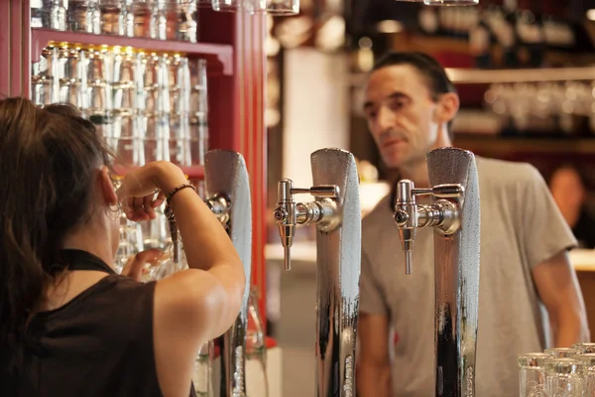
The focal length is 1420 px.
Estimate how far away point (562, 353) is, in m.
1.821
